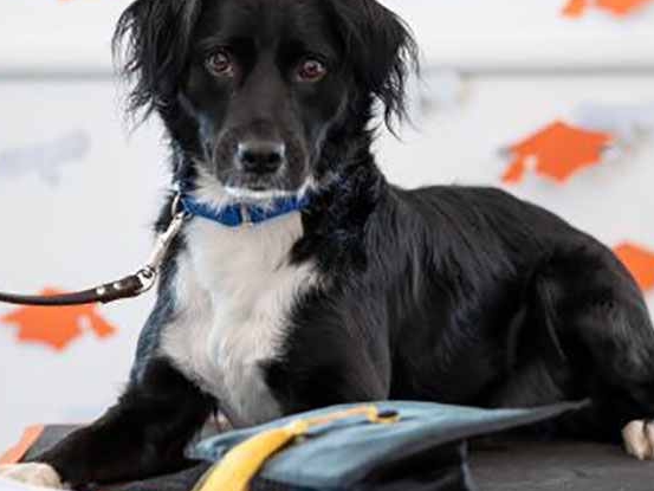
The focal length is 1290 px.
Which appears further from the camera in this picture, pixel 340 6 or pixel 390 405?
pixel 340 6

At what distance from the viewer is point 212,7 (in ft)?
5.93

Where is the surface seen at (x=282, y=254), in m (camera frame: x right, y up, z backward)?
(-0.06, -0.01, -1.81)

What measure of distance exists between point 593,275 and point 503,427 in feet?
2.97

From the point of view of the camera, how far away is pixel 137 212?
298 cm

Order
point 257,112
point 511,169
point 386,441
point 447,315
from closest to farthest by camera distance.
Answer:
point 386,441, point 257,112, point 447,315, point 511,169

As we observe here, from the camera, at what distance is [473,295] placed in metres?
2.09

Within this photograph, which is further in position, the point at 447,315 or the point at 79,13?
the point at 79,13

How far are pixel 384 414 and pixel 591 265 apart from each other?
88 centimetres

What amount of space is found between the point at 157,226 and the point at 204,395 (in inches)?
10.8

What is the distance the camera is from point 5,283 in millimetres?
2982

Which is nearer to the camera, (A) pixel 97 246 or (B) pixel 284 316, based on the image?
(B) pixel 284 316

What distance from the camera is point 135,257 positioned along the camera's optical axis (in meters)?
2.98

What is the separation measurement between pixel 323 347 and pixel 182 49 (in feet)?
1.51

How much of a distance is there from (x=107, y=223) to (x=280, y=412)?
129cm

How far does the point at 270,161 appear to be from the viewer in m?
1.67

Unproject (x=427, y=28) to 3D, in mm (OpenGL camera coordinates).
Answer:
(230, 496, -2942)

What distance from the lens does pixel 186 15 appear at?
5.88 ft

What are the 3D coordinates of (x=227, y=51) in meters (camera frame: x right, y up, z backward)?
(-0.14, 0.27, -1.77)

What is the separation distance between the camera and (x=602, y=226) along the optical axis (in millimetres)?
2935

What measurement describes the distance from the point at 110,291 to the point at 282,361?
0.26 m

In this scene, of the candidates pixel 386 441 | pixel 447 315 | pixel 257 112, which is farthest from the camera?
pixel 447 315

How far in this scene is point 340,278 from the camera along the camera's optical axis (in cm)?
180
